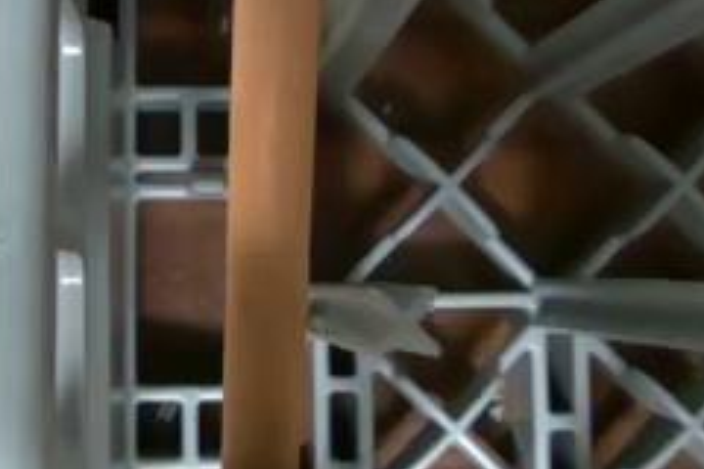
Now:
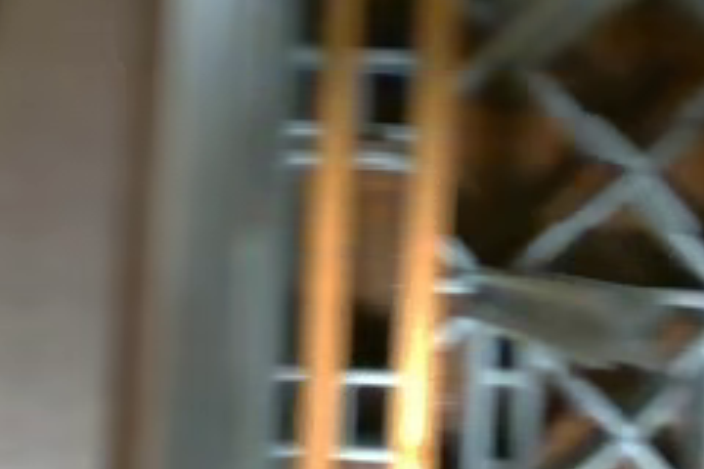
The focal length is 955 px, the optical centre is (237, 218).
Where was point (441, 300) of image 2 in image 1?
hidden
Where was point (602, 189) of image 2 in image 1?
[422, 204]
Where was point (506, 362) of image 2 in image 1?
[343, 370]
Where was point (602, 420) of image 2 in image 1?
[435, 417]
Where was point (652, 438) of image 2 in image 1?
[477, 430]
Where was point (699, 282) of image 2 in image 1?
[514, 284]
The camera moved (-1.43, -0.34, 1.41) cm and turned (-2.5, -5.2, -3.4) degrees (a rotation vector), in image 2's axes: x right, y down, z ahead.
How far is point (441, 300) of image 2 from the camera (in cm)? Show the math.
Match in image 1: hidden, so can't triangulate
Estimated depth: about 19.8 cm
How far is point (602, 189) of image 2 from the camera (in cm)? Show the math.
Match in image 1: (422, 204)
Lens distortion: small
Corrected for the turn = (422, 204) rotated by (2.5, 5.2, 3.4) degrees = (516, 175)
Parallax in x = 516 - 602 = -86 px
Pixels from centre = 516 - 237 = 279 px
Depth = (focal length * move right - pixels from centre * move ahead) / parallax = (955 * (-1.43) - 279 * 1.41) / (-86) = (-1365.65 - 393.39) / (-86) = -1759.04 / (-86) = 20.5 cm
